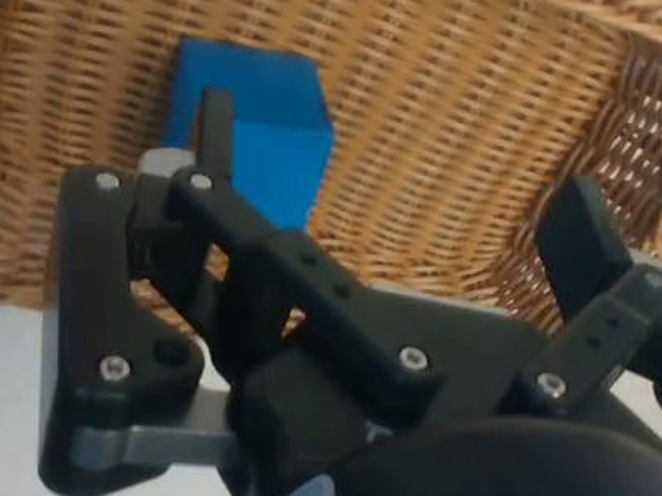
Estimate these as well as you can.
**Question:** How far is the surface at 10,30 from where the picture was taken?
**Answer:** Around 35.0cm.

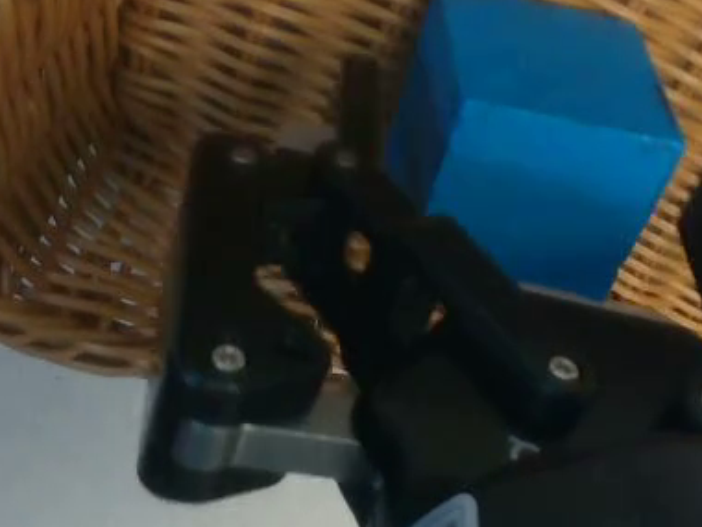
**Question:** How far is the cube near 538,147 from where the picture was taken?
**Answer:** Around 22.5cm.

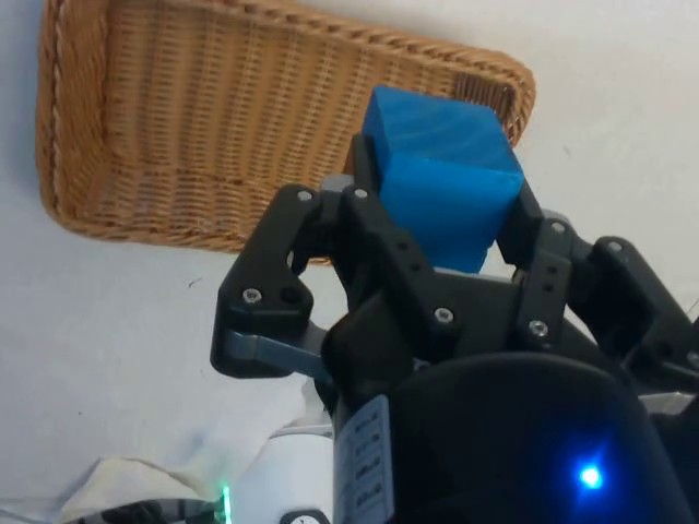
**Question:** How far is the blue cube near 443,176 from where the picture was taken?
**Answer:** Around 20.0cm.

